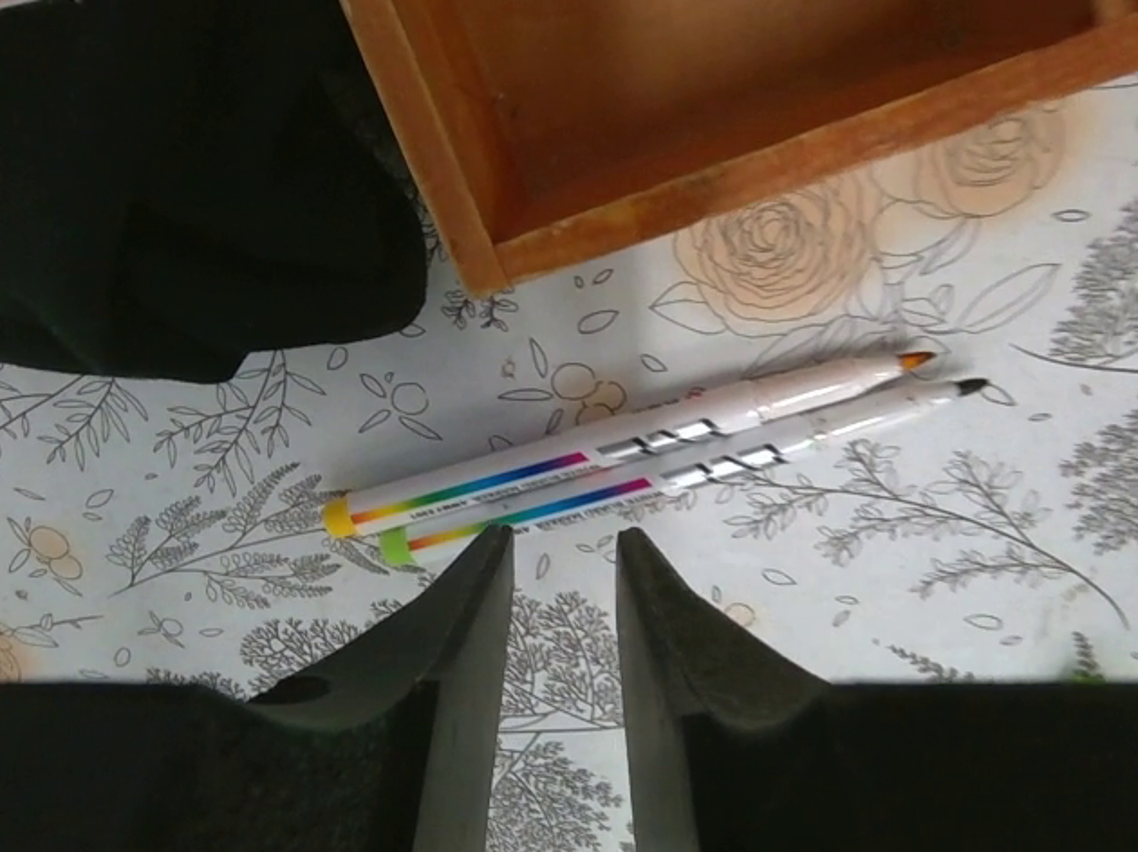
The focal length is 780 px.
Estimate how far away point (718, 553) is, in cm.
18.4
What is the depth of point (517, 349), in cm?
16.6
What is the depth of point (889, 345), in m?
0.160
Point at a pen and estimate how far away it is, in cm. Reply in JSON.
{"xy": [723, 410], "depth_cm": 16.0}
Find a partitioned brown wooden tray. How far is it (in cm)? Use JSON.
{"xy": [602, 118], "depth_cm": 14.3}
